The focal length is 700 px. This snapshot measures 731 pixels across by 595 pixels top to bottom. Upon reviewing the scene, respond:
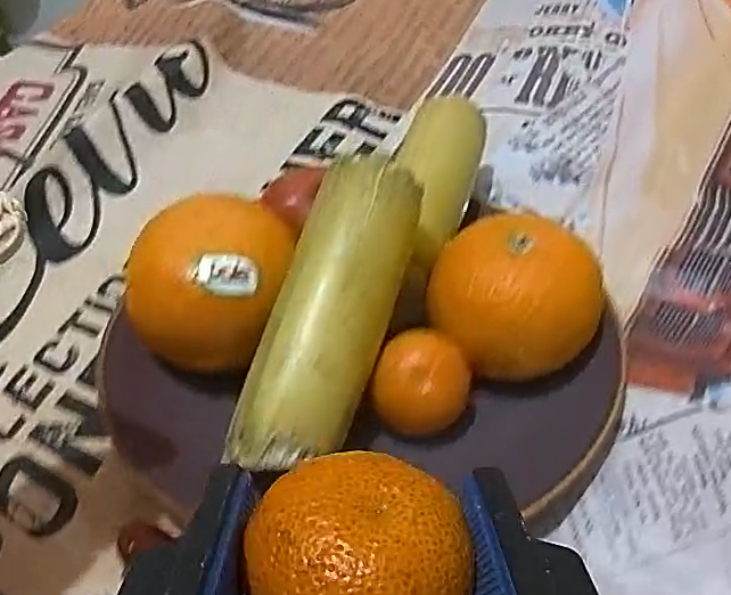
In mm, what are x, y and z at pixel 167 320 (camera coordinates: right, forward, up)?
(-68, 235, -8)

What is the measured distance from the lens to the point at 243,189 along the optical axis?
0.367 metres

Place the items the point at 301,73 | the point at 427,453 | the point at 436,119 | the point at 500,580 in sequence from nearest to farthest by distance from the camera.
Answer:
1. the point at 500,580
2. the point at 427,453
3. the point at 436,119
4. the point at 301,73

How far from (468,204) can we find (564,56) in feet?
0.524

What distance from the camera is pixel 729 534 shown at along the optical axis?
19.5 cm

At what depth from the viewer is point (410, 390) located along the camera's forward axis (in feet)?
0.738

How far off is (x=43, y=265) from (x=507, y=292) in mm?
233

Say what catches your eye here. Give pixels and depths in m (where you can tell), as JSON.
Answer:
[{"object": "brown plate", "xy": [531, 440], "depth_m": 0.223}, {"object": "tangerine", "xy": [359, 563], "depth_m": 0.095}, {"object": "red fruit", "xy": [297, 196]}]

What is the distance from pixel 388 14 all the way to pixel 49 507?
390 millimetres

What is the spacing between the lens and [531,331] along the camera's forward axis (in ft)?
0.750

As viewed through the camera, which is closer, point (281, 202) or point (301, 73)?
point (281, 202)

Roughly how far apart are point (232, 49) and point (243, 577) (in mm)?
412

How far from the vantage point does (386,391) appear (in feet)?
0.745

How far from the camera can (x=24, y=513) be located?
0.761 ft

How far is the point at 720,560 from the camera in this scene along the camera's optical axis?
0.625 ft

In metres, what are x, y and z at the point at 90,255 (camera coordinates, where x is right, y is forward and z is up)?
(-0.138, 0.335, 0.021)

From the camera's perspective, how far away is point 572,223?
30.7 cm

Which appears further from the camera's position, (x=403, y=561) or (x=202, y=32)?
(x=202, y=32)
